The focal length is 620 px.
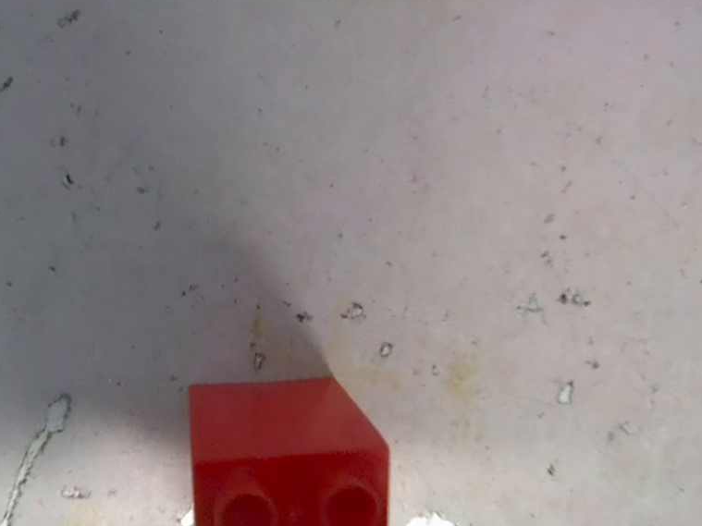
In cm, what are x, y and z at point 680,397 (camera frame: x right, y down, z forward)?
(7.2, 2.9, 15.4)

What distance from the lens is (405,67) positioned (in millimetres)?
130

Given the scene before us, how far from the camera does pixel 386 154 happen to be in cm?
13.1

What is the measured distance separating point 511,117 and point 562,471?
0.244 feet

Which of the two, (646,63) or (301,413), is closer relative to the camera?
(301,413)

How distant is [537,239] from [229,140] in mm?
68

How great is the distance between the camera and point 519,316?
14.2cm

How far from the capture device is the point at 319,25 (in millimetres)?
125

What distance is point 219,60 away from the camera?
0.395 feet

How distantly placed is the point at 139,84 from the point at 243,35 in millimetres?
22

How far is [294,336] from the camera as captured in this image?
0.427 ft

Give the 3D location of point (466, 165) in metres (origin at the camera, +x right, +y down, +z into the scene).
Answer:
(0.022, -0.018, 0.136)

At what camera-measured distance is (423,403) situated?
13.9cm

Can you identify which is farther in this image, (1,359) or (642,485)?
(642,485)

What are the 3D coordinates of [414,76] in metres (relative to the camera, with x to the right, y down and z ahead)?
(0.011, -0.035, 0.131)

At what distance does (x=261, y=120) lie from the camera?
0.406ft

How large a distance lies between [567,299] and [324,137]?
63 millimetres

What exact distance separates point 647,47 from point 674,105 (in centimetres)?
1.3

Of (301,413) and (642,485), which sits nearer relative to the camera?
(301,413)

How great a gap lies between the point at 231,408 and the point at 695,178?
0.358 ft

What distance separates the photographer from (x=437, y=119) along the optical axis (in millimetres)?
133
